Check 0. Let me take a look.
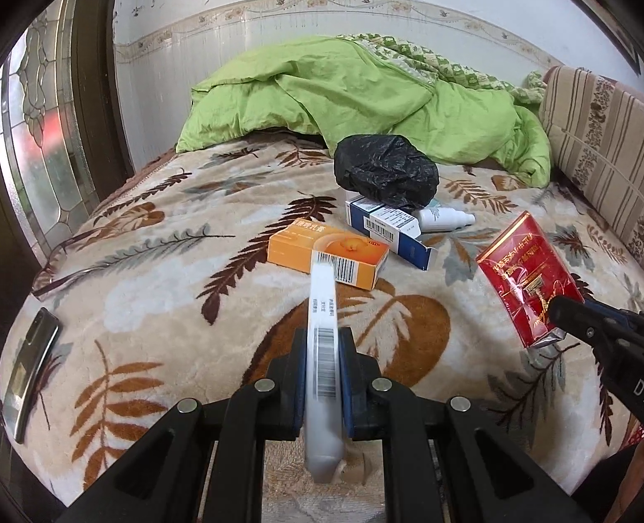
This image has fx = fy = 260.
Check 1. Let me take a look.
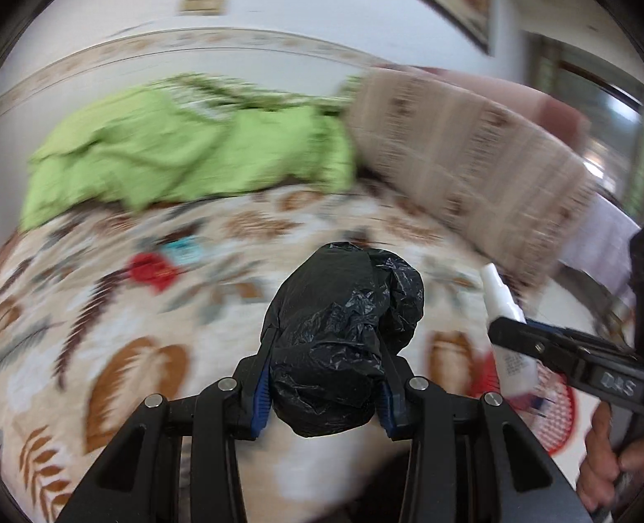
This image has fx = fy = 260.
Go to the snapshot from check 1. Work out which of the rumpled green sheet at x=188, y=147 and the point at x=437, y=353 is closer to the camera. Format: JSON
{"estimate": "point at x=437, y=353"}
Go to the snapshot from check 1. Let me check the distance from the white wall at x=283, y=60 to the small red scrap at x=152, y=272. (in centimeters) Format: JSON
{"estimate_cm": 96.0}
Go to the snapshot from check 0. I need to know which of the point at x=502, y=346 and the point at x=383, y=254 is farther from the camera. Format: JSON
{"estimate": "point at x=383, y=254"}
